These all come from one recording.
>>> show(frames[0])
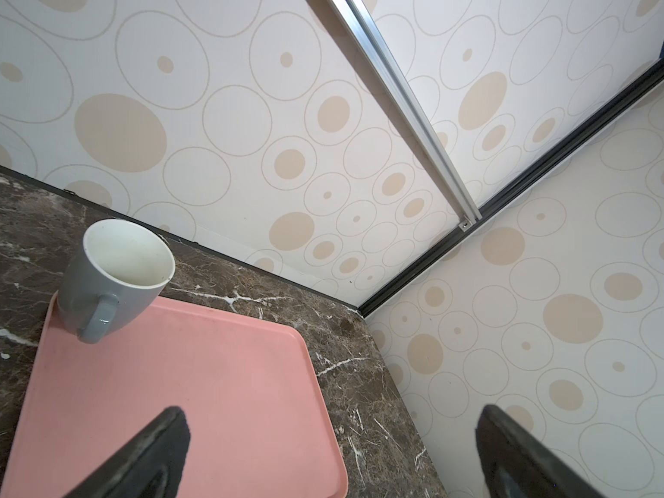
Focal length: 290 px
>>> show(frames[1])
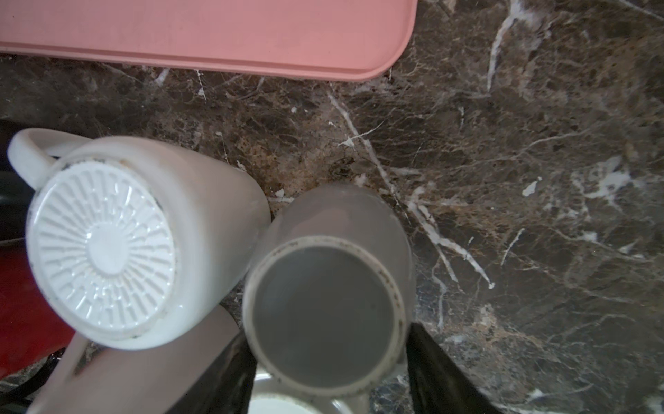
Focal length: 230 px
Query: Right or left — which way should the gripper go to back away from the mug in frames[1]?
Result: Right.
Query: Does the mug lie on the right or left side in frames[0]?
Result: Left.
